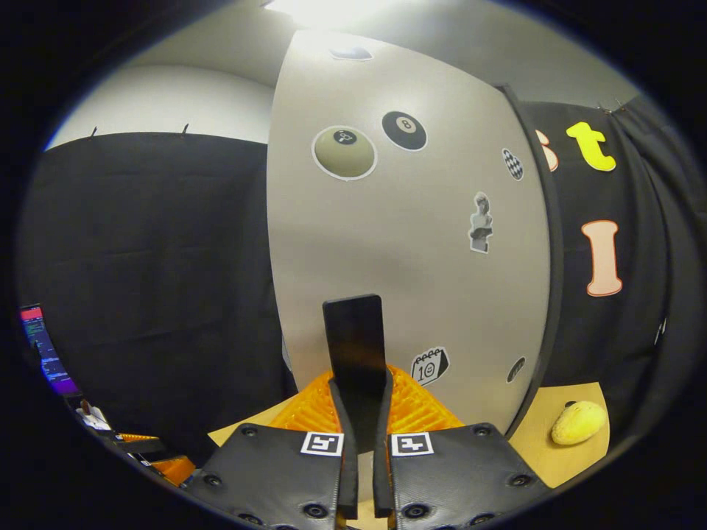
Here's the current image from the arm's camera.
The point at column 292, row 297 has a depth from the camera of thirteen centimetres.
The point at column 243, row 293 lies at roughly sixty-nine centimetres from the camera.
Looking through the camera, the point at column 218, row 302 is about sixty-four centimetres away.
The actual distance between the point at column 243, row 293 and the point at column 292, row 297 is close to sixty-five centimetres.
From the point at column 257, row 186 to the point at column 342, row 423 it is eighty-one centimetres.
